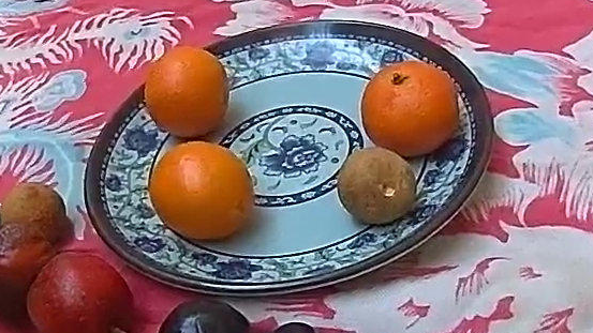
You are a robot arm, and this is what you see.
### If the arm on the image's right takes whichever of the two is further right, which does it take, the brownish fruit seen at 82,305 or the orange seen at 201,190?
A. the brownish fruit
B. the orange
B.

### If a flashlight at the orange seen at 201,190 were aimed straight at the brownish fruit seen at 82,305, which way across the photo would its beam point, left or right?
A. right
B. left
B.

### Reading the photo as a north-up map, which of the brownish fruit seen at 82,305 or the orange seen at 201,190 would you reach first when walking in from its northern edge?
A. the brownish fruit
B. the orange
B.

